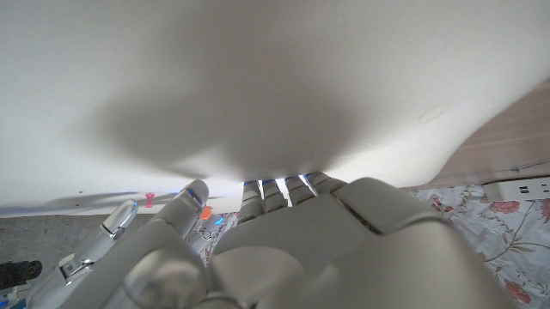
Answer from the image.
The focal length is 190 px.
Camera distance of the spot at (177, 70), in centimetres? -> 5.1 centimetres
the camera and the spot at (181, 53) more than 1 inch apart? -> Yep
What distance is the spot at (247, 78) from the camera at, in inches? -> 2.1 inches
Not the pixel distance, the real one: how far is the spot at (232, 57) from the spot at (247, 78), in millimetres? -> 8 millimetres
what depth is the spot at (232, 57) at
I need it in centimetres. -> 4.8 centimetres
